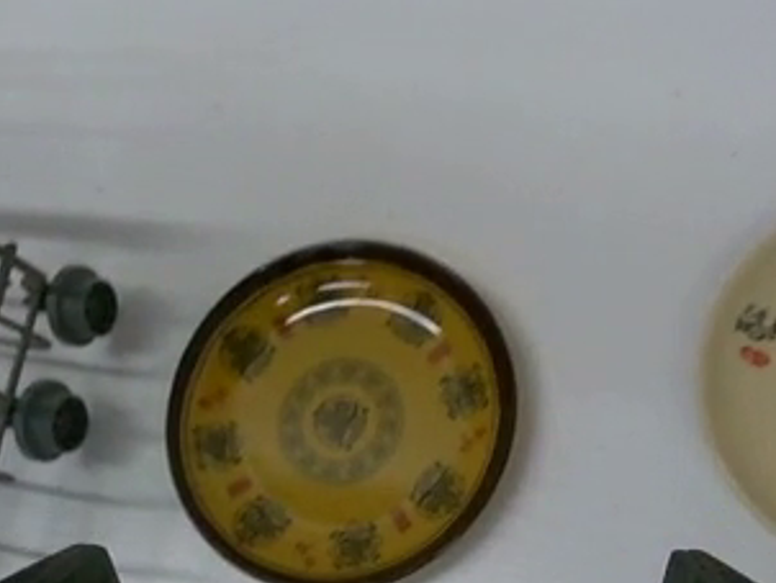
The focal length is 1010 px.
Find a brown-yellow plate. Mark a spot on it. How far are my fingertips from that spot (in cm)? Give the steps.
Where the fingertips would meet: pixel (383, 571), depth ≈ 14.9 cm
Brown-yellow plate: pixel (340, 412), depth ≈ 42.8 cm
Ahead = object depth − fingertip depth = 42.8 − 14.9 = 27.9 cm
Right of the fingertips ≈ -2.9 cm
Down from the fingertips ≈ -3.2 cm
Distance = √(ahead² + right² + down²) = √(27.9² + (-2.9)² + (-3.2)²) = 28.2 cm
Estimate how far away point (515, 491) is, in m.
0.405
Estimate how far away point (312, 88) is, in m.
0.474
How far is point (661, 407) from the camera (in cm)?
40.0
